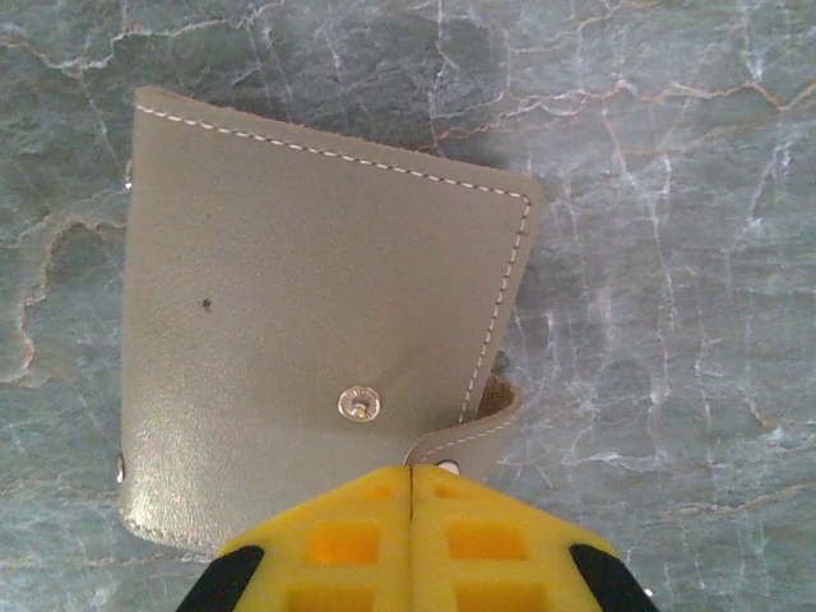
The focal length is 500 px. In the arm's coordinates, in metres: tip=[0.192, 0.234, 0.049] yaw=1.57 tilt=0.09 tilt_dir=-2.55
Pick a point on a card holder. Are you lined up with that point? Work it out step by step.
Card holder: at (306, 332)
Spot straight below the gripper: (418, 437)
Offset right in the picture ~ -0.022 m
Offset up in the picture ~ 0.025 m
Picture right, in the arm's axes = (cos(yaw), sin(yaw)) = (cos(1.57), sin(1.57)) = (0.001, 1.000)
Picture up, in the arm's axes = (-sin(yaw), cos(yaw)) = (-1.000, 0.001)
Move = offset right * picture right + offset up * picture up = -0.022 * (0.001, 1.000) + 0.025 * (-1.000, 0.001) = (-0.025, -0.022) m
New position = tip + move = (0.192, 0.234) + (-0.025, -0.022) = (0.167, 0.212) m
Distance to move = sqrt((-0.025)**2 + (-0.022)**2) = 0.033 m
Lined up (within 0.02 m)? 0.033 >= 0.02, so no
